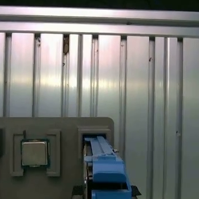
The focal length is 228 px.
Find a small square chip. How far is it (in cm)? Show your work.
Position in the image: (35, 153)
Edges: (34, 139), (34, 166)
Size in pixels = 166 − 139 = 27 px
Real size ≈ 3.4 cm
Depth = focal length × real size / size in pixels = 228 × 3.4 / 27 = 28.7 cm
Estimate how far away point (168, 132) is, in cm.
31.4
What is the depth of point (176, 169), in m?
0.314
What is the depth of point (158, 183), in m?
0.312
